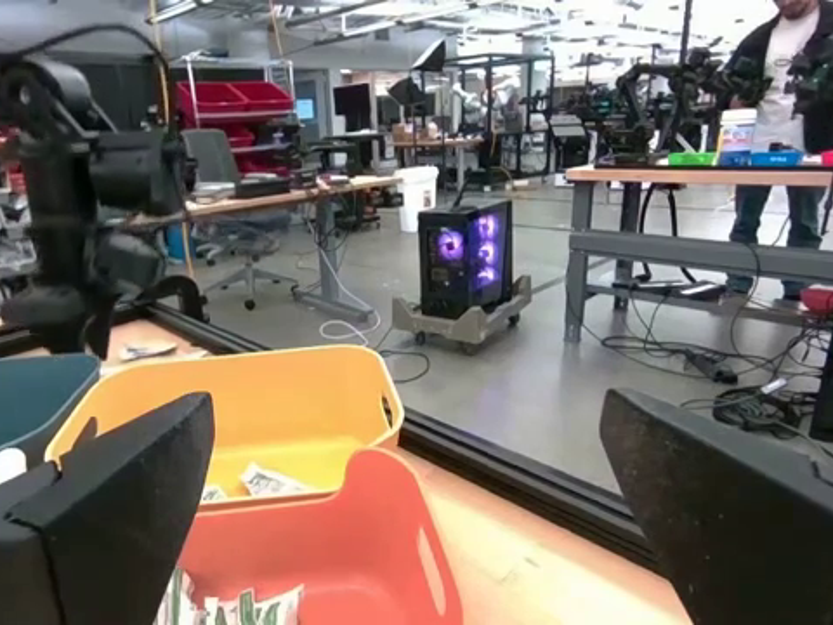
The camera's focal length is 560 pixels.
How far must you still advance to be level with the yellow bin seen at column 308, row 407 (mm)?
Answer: 294 mm more.
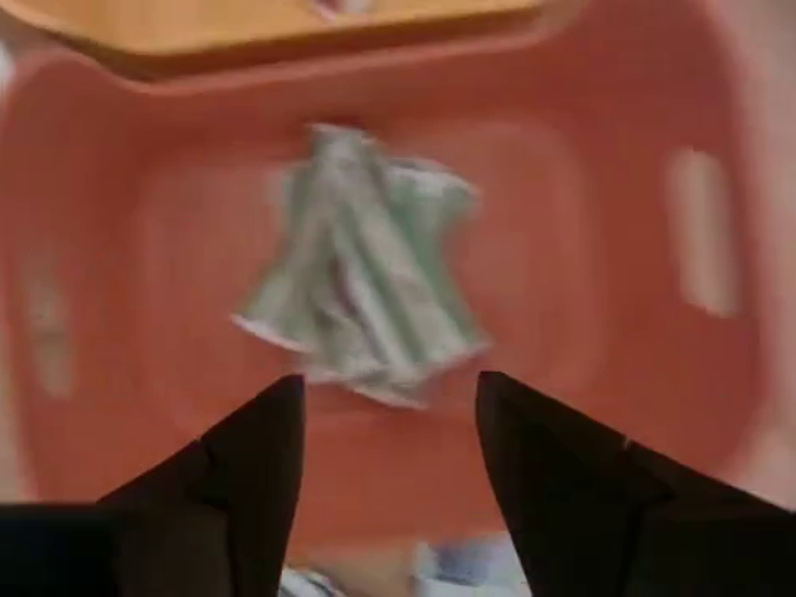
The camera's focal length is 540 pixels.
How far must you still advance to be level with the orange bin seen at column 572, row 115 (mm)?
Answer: 114 mm more.
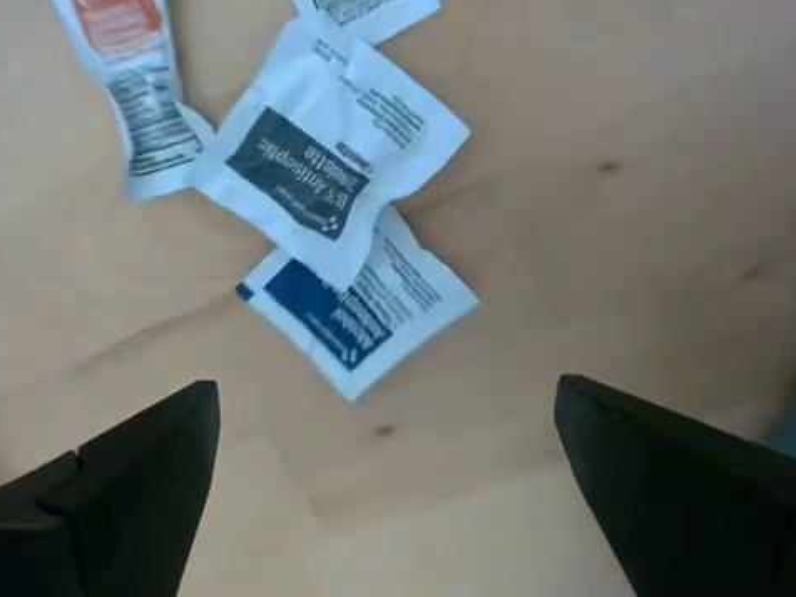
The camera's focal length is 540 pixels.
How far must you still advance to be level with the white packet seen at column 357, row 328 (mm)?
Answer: 49 mm more.
